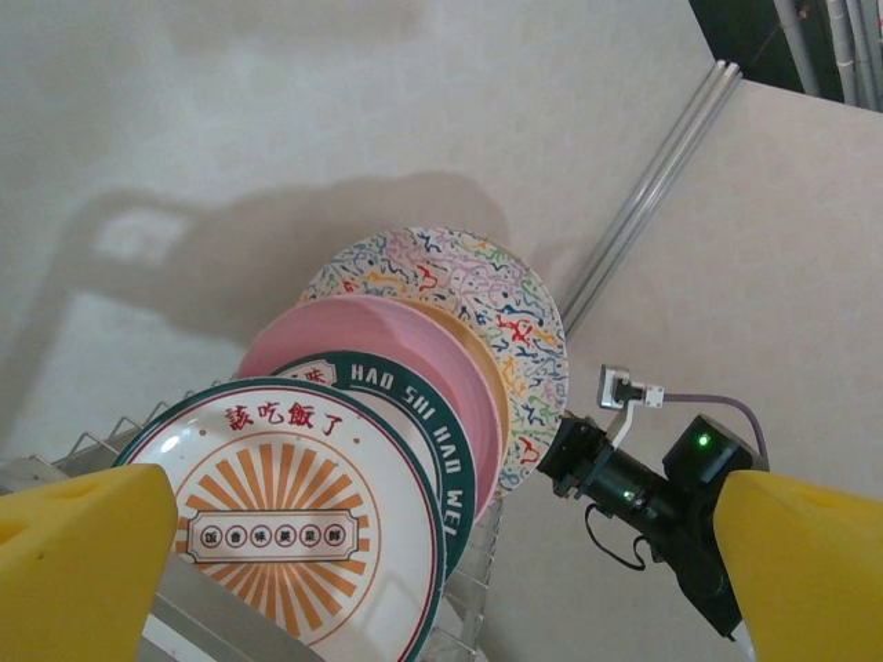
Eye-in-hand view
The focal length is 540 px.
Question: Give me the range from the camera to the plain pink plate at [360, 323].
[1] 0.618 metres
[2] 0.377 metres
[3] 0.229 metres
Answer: 2

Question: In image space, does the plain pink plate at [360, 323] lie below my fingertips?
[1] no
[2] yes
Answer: 1

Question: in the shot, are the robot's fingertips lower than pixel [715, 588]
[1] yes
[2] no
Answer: 2

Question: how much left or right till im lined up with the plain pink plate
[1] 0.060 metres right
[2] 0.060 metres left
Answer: 2

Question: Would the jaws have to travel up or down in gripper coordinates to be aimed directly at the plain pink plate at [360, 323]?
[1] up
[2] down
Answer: 2

